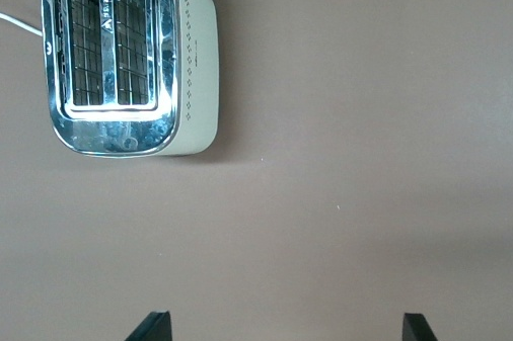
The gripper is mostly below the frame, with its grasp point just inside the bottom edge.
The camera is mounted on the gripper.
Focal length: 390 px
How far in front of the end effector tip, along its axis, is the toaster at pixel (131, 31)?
30.9 cm
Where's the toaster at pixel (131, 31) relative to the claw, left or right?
left
